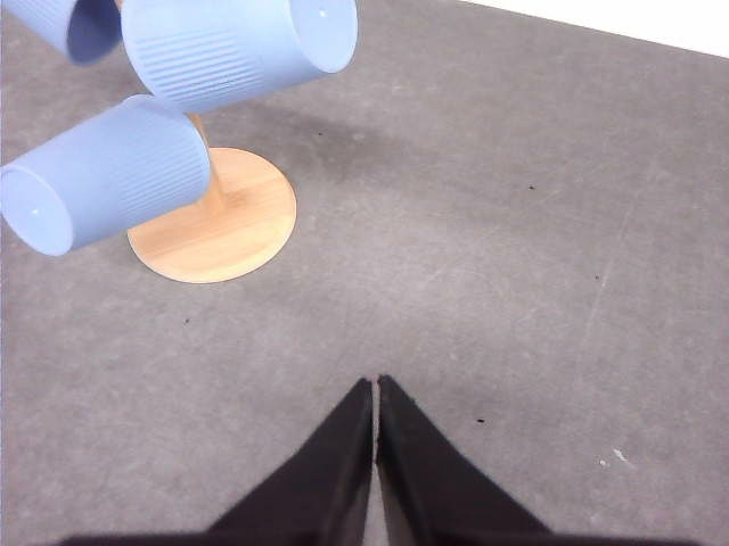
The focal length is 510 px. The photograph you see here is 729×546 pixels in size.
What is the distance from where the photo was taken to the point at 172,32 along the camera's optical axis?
10.37 inches

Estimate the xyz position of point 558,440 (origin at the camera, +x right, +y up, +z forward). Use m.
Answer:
(0.139, -0.127, 0.389)

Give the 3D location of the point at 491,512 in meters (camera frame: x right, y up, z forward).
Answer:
(0.016, -0.033, 0.070)

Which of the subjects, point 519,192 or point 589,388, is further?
point 519,192

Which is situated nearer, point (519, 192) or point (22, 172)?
point (22, 172)

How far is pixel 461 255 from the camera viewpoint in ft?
1.552

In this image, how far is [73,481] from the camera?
36.0cm

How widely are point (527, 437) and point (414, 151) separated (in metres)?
0.301

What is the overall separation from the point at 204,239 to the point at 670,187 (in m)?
0.460

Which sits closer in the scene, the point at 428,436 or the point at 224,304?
the point at 428,436

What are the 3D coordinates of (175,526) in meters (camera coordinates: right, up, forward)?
(-0.133, -0.172, 0.348)

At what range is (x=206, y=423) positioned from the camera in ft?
1.261

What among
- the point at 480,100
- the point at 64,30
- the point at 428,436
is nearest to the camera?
the point at 428,436

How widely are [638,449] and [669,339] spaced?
104 millimetres

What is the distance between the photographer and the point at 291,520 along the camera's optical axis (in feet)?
0.225

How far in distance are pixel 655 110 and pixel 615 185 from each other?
0.134 m

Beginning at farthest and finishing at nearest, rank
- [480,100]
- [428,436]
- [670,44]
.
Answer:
[670,44]
[480,100]
[428,436]

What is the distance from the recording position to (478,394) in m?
0.405

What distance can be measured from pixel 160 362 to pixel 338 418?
13.73 inches

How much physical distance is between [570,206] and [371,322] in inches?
9.23

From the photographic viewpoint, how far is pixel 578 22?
0.661 m

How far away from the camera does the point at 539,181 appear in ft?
1.719

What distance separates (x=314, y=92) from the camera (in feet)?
1.898
